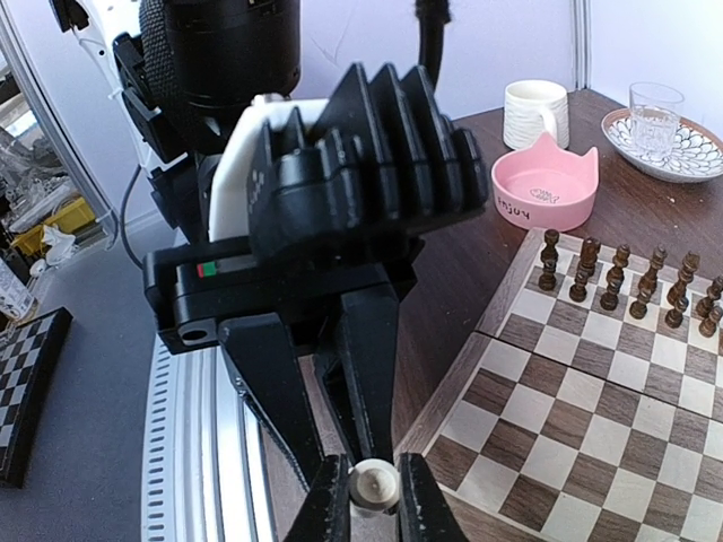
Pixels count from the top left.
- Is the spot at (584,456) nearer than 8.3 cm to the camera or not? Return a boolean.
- false
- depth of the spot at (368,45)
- ~56.9 cm
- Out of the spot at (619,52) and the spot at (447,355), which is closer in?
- the spot at (447,355)
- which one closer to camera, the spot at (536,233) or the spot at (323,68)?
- the spot at (536,233)
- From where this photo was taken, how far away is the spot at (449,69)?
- ~61.4 cm
